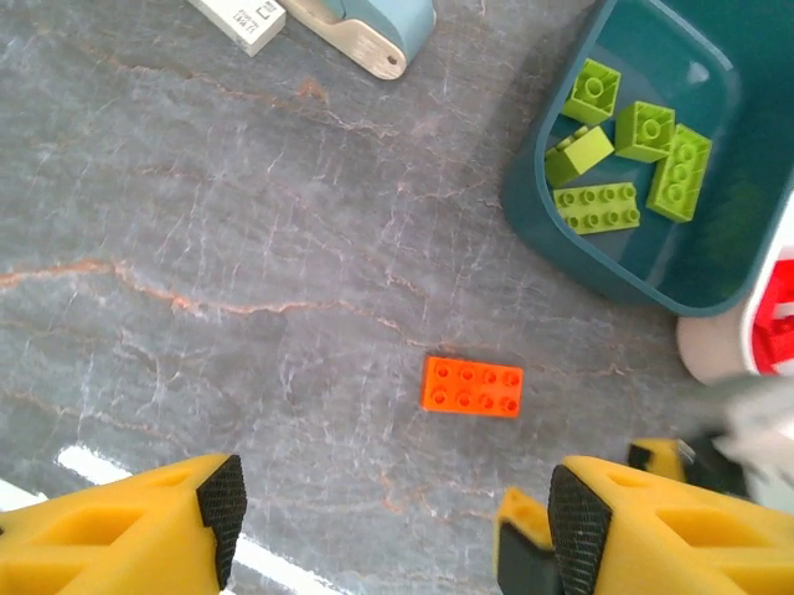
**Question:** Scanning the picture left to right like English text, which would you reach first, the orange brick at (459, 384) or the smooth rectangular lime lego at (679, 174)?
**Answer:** The orange brick.

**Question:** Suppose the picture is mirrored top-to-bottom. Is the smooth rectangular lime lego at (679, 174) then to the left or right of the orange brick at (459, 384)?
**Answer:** Right.

